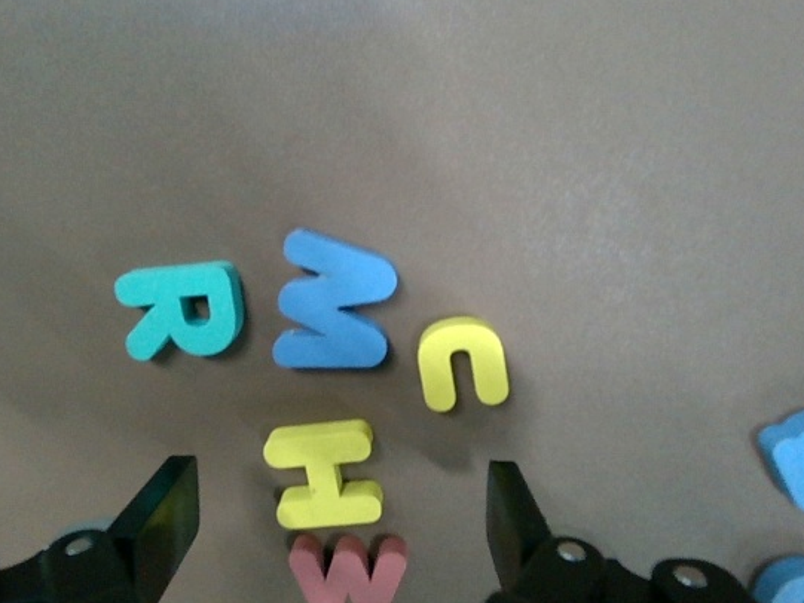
### I want to touch the blue zigzag letter seen at <355, 278>. How should I move, in my own frame?
0.2 inches right, 2.5 inches up and 0.2 inches back to reach the blue zigzag letter seen at <355, 278>.

